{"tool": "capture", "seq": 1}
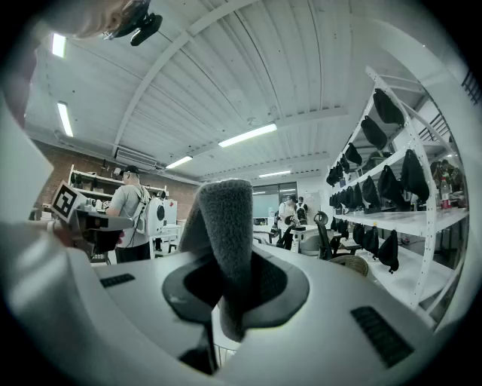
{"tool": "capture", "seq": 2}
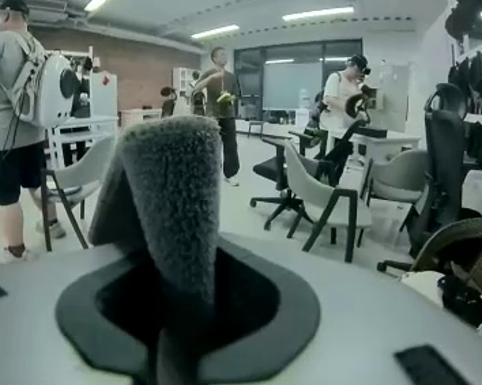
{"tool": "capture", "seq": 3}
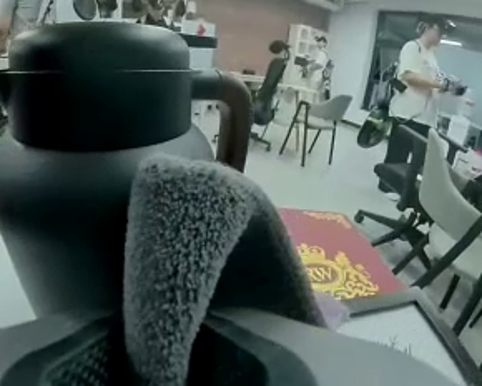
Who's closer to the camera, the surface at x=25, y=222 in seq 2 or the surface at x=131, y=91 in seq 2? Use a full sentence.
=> Weighing the surface at x=25, y=222 in seq 2 against the surface at x=131, y=91 in seq 2 for camera distance, the nearer is the surface at x=25, y=222 in seq 2.
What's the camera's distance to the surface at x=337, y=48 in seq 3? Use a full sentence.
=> Seen from the camera, the surface at x=337, y=48 in seq 3 lies at a depth of 17.4 feet.
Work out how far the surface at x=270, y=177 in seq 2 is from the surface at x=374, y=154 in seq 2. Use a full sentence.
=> Taking depth into account, the surface at x=270, y=177 in seq 2 and the surface at x=374, y=154 in seq 2 are 3.0 feet apart.
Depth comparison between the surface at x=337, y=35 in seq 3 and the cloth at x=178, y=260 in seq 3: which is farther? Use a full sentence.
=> Of the surface at x=337, y=35 in seq 3 and the cloth at x=178, y=260 in seq 3, the more remote from the camera is the surface at x=337, y=35 in seq 3.
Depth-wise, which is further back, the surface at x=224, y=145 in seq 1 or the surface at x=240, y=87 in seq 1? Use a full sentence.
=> Between the surface at x=224, y=145 in seq 1 and the surface at x=240, y=87 in seq 1, the more distant from the lens is the surface at x=224, y=145 in seq 1.
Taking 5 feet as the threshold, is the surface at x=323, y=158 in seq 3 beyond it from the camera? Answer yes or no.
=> yes
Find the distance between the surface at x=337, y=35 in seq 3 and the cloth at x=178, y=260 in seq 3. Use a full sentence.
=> Between the surface at x=337, y=35 in seq 3 and the cloth at x=178, y=260 in seq 3, the distance is 21.8 feet.
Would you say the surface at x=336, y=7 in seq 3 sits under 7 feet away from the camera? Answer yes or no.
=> no
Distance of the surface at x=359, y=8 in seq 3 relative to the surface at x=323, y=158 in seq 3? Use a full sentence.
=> The surface at x=323, y=158 in seq 3 and the surface at x=359, y=8 in seq 3 are 13.8 feet apart.
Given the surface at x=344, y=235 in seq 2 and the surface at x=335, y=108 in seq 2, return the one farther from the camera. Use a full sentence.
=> Of the pair the surface at x=344, y=235 in seq 2 and the surface at x=335, y=108 in seq 2, the one farther out is the surface at x=335, y=108 in seq 2.
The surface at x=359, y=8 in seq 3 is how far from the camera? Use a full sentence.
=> The distance from the camera to the surface at x=359, y=8 in seq 3 is 15.3 feet.
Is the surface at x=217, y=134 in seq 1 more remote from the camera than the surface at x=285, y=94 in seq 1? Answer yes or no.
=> yes
